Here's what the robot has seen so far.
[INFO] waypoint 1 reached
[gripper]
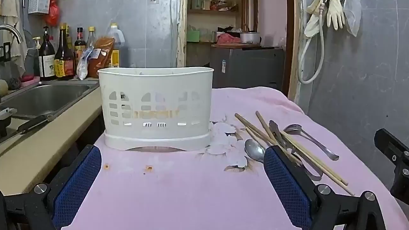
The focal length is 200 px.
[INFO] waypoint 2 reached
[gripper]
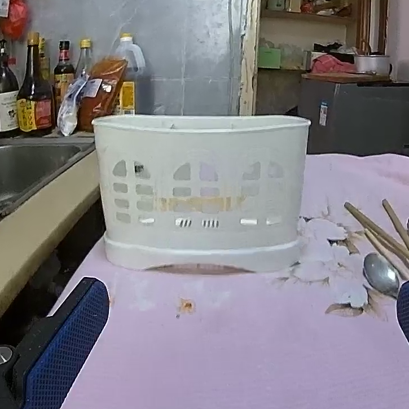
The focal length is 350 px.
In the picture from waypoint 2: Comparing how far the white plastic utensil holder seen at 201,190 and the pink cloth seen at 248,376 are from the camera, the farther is the white plastic utensil holder.
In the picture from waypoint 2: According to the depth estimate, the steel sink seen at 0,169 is 68cm from the camera.
